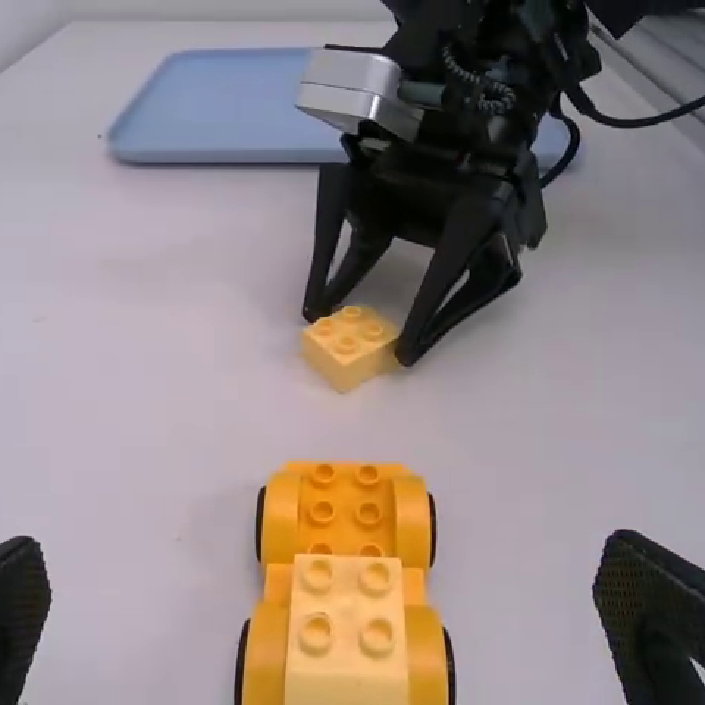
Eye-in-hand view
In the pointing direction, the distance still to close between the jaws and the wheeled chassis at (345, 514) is 8 cm.
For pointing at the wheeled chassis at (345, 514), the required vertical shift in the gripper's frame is down.
